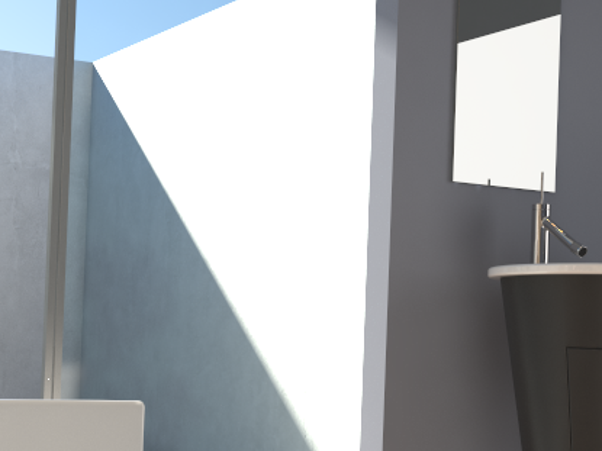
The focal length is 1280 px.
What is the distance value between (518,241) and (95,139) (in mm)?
1236

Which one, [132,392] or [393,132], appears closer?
[132,392]

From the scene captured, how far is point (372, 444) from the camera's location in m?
3.37

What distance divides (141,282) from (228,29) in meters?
0.69

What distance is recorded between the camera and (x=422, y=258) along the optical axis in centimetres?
343

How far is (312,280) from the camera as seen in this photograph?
133 inches

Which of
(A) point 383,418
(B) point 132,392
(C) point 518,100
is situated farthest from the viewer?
(C) point 518,100

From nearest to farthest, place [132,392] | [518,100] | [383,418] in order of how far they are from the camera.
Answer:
1. [132,392]
2. [383,418]
3. [518,100]

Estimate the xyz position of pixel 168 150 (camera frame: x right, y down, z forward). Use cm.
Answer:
(-33, -19, 318)

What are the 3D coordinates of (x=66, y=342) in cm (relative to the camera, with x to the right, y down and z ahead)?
(-56, 28, 300)

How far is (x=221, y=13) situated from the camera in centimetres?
328

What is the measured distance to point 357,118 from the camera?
11.4 feet

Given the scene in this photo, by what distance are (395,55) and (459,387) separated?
89 centimetres

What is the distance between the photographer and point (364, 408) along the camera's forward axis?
11.2 ft

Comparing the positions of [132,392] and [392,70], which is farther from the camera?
[392,70]

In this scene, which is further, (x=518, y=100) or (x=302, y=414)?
(x=518, y=100)

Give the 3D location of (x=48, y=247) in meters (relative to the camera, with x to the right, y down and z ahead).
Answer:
(-0.59, 0.05, 2.99)

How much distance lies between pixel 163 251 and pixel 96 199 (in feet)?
0.71

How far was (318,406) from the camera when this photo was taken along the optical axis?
3.37m

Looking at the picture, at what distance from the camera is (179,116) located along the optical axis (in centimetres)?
320

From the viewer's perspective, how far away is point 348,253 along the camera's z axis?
345cm

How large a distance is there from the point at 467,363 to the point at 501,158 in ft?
1.84

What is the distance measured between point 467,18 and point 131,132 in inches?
39.3
